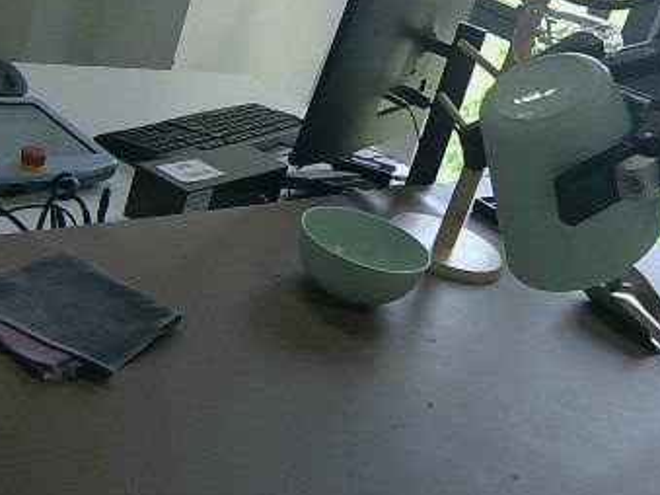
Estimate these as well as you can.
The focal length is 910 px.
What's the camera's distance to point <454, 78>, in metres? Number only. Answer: 1.266
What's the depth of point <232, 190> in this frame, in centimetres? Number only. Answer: 120.1
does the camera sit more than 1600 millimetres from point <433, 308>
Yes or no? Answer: no
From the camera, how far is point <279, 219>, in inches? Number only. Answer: 40.1
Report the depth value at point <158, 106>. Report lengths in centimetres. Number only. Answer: 156.8
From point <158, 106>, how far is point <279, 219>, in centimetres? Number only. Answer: 63.3
